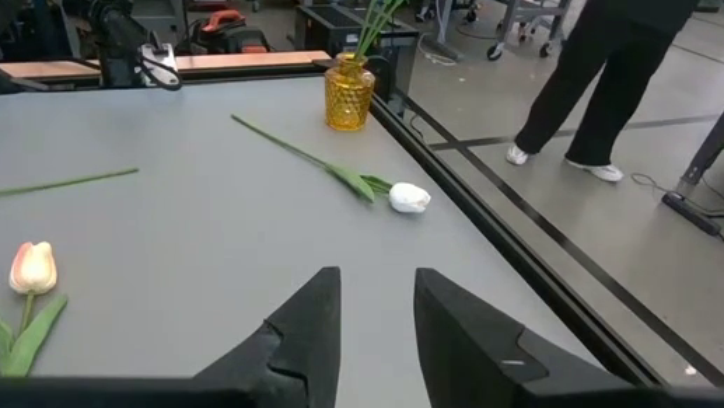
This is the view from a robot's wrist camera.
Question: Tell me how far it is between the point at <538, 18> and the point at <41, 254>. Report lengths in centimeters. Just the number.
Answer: 430.2

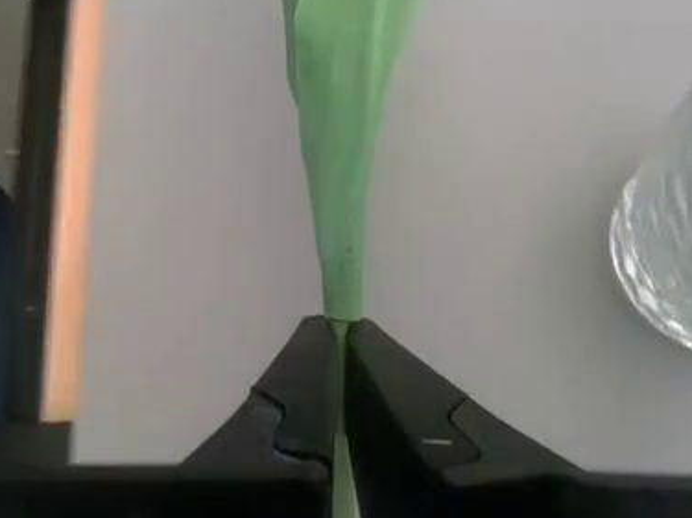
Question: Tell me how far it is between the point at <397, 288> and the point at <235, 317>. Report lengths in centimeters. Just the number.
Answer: 5.1

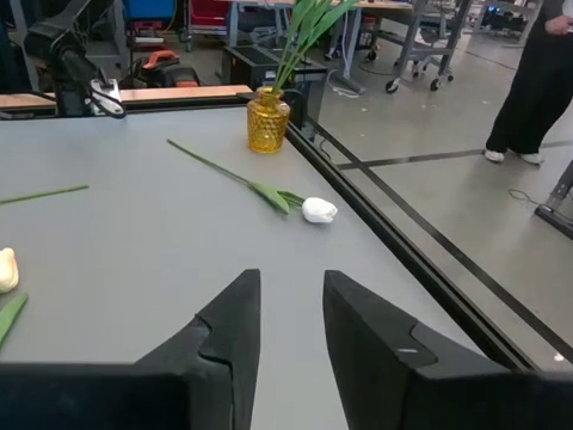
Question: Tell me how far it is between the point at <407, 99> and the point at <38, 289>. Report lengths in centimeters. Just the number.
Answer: 371.5

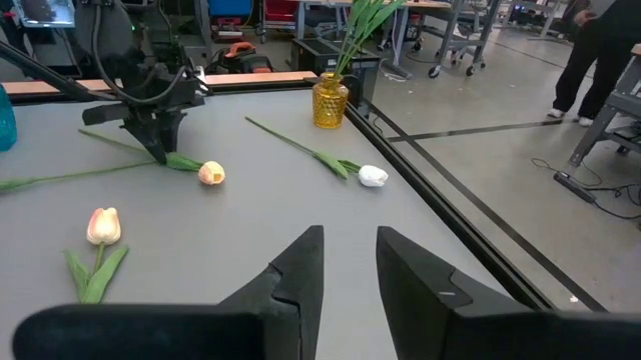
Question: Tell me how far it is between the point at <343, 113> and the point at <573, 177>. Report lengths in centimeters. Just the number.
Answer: 230.7

